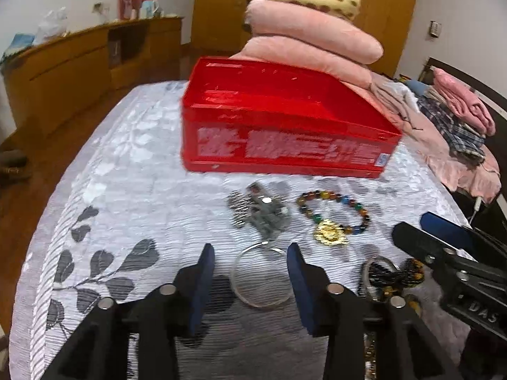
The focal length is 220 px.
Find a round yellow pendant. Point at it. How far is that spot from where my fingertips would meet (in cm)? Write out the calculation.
Where the fingertips would meet: at (250, 249), depth ≈ 13.1 cm
Round yellow pendant: at (327, 233), depth ≈ 16.6 cm
Forward = object depth - fingertip depth = 16.6 - 13.1 = 3.5 cm
Right of the fingertips ≈ 6.3 cm
Down from the fingertips ≈ -0.2 cm
Straight-line distance = √(forward² + right² + down²) = √(3.5² + 6.3² + (-0.2)²) = 7.2 cm
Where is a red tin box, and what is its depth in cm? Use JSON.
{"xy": [249, 116], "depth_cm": 16.6}
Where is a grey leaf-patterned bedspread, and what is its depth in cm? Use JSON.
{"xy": [124, 219], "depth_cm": 15.1}
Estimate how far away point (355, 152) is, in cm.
20.9
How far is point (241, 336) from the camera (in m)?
0.11
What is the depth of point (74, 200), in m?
0.15
